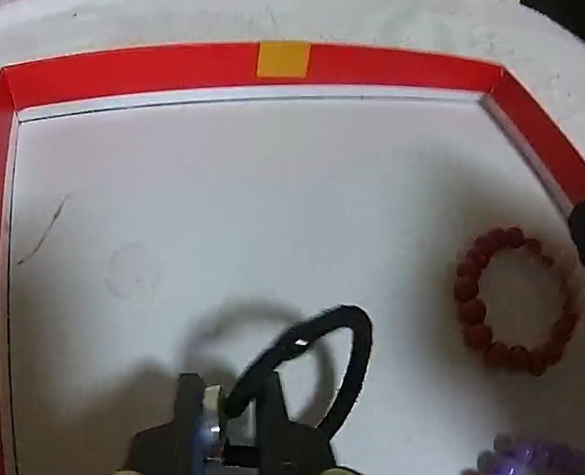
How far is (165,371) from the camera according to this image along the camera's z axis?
13.8 cm

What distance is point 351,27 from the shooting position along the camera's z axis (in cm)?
32.9

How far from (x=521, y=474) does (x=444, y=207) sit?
0.115 metres

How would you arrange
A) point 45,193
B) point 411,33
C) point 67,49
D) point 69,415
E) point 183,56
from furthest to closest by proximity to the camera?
point 411,33 → point 67,49 → point 183,56 → point 45,193 → point 69,415

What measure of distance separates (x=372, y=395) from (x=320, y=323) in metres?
0.030

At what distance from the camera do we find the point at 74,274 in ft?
0.496

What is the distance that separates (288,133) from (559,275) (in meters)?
0.140

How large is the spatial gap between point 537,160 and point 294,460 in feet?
0.759

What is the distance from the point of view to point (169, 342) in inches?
5.67

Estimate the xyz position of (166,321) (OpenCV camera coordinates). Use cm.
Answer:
(-3.9, 2.6, 14.8)

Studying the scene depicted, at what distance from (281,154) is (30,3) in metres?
0.237

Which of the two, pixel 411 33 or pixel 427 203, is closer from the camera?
pixel 427 203

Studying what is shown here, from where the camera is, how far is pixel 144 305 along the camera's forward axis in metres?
0.150

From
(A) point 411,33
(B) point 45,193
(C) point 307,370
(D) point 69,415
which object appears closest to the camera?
(D) point 69,415

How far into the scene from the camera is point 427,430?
0.144 m

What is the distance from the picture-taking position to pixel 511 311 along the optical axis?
0.184 meters

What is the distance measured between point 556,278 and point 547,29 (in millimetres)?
429

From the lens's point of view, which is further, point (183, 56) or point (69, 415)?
point (183, 56)

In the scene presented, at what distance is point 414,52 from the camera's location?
0.794 ft

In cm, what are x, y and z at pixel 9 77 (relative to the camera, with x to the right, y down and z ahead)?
(-11.5, -6.8, 17.3)

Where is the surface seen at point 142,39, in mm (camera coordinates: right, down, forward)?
(-85, -118, 267)

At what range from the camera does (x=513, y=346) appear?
173 mm

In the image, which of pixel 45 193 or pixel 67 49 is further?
pixel 67 49
